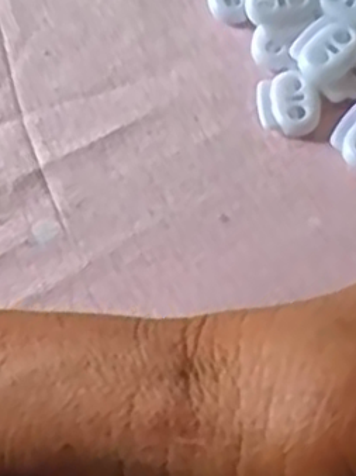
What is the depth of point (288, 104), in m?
0.27
